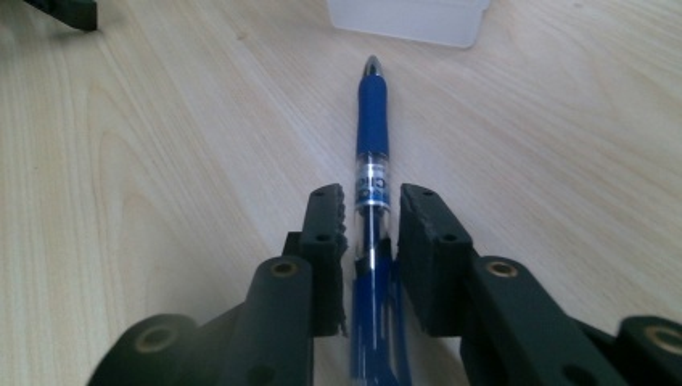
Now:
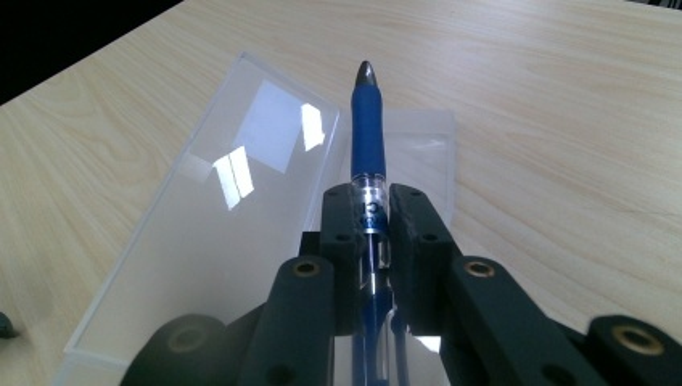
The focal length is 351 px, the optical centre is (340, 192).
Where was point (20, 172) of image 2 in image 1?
out of view
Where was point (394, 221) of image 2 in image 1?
on the gripper
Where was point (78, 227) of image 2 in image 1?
out of view
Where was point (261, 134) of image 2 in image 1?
out of view
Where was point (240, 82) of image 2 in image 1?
out of view
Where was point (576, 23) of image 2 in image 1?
out of view
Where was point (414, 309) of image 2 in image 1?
on the gripper
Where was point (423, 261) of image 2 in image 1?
on the gripper
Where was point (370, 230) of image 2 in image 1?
moved
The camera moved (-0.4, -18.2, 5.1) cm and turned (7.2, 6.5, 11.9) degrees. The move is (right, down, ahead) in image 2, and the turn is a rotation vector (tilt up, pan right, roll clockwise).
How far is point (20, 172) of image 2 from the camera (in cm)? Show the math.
Same point in image 1: out of view, so can't triangulate
Depth by eye ~ 28.3 cm
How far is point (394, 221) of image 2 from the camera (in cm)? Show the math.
Same point in image 1: it moves with the camera, so can't triangulate
Depth by eye ~ 9.1 cm
